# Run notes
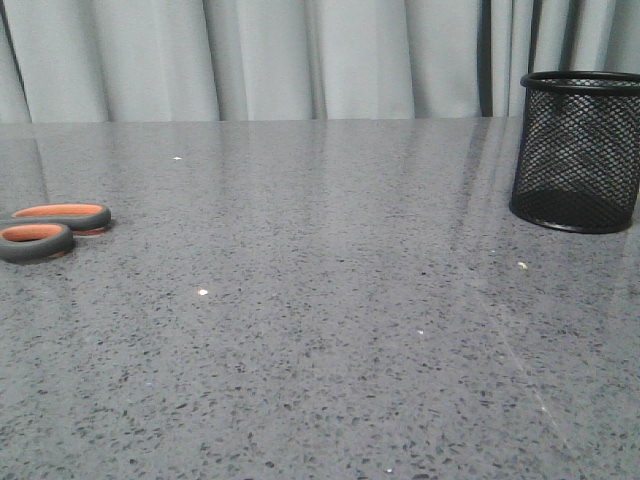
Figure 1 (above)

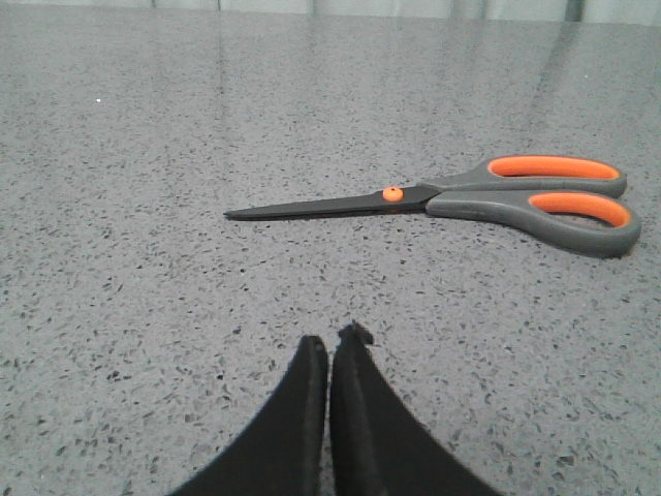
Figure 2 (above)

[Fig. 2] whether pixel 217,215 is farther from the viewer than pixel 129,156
no

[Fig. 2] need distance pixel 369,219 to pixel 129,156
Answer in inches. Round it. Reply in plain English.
Best guess: 5 inches.

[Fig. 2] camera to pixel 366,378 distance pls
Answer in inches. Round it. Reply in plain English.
Roughly 4 inches from the viewpoint.

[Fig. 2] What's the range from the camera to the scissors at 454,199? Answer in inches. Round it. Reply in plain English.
Looks like 10 inches.

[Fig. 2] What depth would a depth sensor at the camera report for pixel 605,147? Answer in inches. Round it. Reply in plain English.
Close to 12 inches.

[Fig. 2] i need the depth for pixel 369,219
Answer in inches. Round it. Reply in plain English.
Pixel 369,219 sits about 9 inches away.

